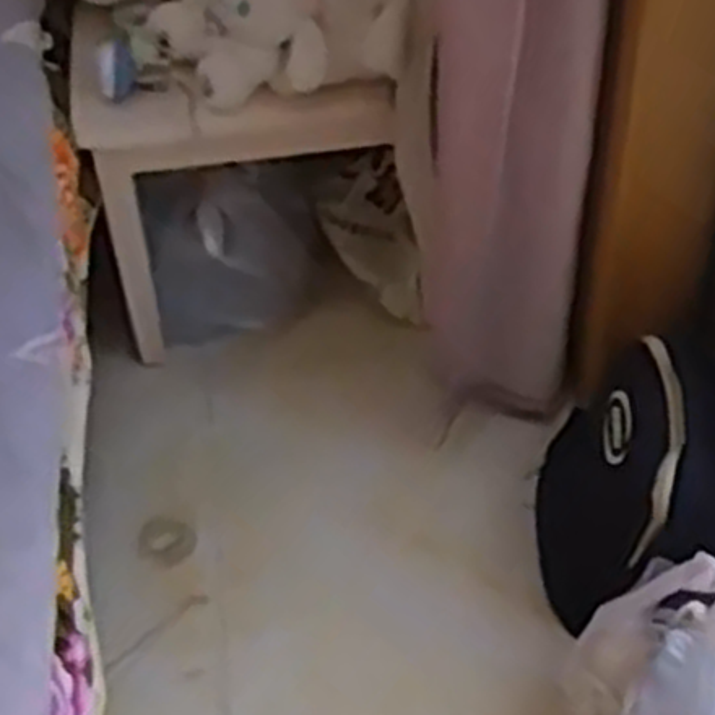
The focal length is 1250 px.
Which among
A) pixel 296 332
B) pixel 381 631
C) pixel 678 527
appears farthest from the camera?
pixel 296 332

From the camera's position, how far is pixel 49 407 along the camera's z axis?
1.17 m

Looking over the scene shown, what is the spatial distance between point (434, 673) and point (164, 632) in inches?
12.58

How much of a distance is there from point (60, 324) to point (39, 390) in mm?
104

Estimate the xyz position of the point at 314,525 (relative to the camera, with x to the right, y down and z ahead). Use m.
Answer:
(-0.052, 0.211, 1.563)

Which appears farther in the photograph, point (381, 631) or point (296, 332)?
point (296, 332)

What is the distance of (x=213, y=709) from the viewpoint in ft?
4.72

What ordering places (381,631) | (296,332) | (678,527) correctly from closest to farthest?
(678,527) < (381,631) < (296,332)

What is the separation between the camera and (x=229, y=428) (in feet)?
5.41

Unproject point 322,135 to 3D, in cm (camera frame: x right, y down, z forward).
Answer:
(-3.7, -25.6, 148.8)

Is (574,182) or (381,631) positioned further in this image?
(381,631)

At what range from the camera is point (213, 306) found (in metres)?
1.80

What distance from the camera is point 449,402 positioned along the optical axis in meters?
1.60

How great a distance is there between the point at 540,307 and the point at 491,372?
13.2cm

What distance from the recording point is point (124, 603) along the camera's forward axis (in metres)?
1.49

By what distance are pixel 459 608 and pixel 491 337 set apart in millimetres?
331

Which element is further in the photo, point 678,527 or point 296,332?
point 296,332

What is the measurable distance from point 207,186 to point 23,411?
0.55 metres

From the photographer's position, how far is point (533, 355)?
1.52m

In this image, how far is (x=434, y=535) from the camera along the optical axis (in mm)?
1536

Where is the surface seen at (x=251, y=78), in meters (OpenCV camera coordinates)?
(-0.113, -0.304, 1.419)

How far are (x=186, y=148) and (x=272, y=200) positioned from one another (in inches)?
12.27

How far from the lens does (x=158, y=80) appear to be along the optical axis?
1.43 m
